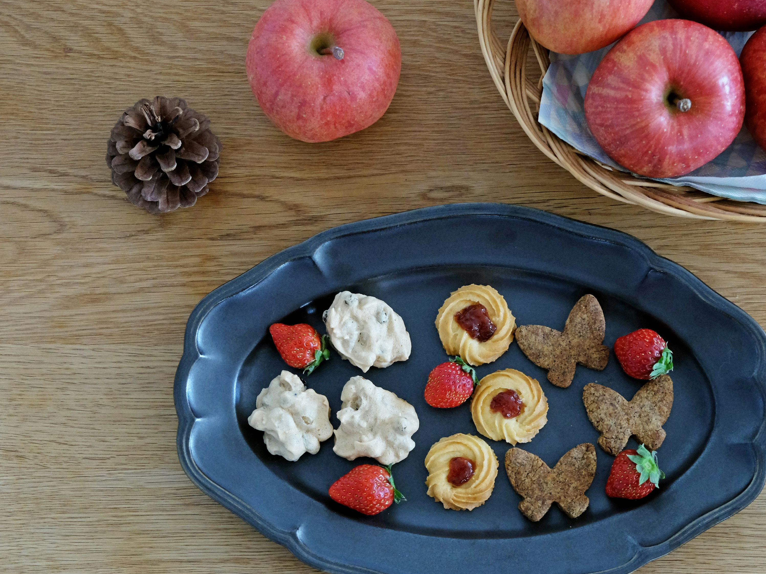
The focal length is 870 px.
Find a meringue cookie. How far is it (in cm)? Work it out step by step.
Position in the image: (291, 418)
Opposite edges: (271, 381), (311, 453)
Size in pixels = √((311 - 271)² + (453 - 381)²) = 82 px
True size ≈ 4.4 cm
Depth = focal length · true size / size in pixels = 870 · 4.4 / 82 = 46.7 cm
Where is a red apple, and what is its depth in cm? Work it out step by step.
Position in the image: (667, 98)
Opposite edges: (608, 153), (725, 43)
Size in pixels = √((725 - 608)² + (153 - 43)²) = 161 px
True size ≈ 7.8 cm
Depth = focal length · true size / size in pixels = 870 · 7.8 / 161 = 42.1 cm
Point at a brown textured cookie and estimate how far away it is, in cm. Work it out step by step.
Position in the image: (567, 342)
Opposite edges: (532, 361), (604, 323)
Size in pixels = √((604 - 532)² + (361 - 323)²) = 81 px
True size ≈ 4.5 cm
Depth = focal length · true size / size in pixels = 870 · 4.5 / 81 = 48.3 cm
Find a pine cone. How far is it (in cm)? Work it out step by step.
Position in the image: (163, 154)
Opposite edges: (143, 99), (181, 207)
Size in pixels = √((181 - 143)² + (207 - 99)²) = 114 px
True size ≈ 6.2 cm
Depth = focal length · true size / size in pixels = 870 · 6.2 / 114 = 47.3 cm
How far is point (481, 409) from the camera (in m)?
0.477
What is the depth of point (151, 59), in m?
0.507
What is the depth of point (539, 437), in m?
0.481
